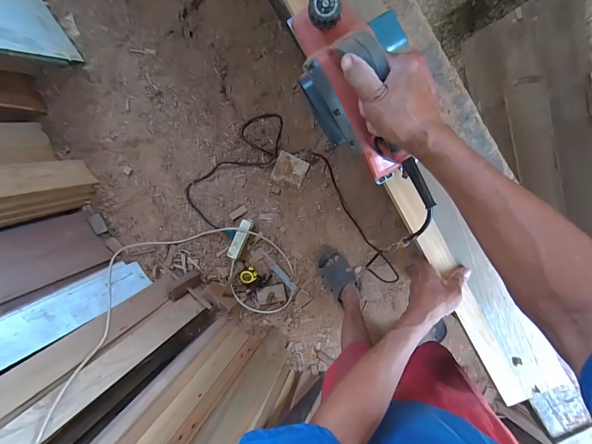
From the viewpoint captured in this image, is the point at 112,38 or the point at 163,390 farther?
the point at 112,38

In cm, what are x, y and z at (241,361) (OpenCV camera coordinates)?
(-21.0, 54.3, 114.2)

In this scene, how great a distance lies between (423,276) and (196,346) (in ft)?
3.042

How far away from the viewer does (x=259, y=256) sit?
3.927 feet

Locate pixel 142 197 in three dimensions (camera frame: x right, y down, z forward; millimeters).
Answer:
(-616, -96, 1241)

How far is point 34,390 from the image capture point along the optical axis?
0.804m

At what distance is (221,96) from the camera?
1.173 metres

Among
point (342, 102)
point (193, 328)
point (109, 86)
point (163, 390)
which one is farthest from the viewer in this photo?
point (193, 328)

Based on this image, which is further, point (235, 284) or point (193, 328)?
point (193, 328)

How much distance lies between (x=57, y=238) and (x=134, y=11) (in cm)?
94.2

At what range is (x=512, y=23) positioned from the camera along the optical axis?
0.684m

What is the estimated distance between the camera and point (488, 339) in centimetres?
52.2

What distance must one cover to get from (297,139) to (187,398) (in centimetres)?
96.2

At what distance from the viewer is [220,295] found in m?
1.198

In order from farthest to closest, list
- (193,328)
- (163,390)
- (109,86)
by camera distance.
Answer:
(193,328) → (109,86) → (163,390)

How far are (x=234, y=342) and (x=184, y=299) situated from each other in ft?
0.860

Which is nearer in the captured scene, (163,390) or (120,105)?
(163,390)

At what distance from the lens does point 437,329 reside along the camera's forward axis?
1116 mm

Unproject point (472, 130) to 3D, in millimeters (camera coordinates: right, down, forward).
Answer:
(303, -155, 506)

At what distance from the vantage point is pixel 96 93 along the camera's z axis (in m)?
1.215

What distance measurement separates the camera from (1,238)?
114.1 centimetres

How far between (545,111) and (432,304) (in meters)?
0.569

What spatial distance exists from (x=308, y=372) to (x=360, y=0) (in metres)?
1.253
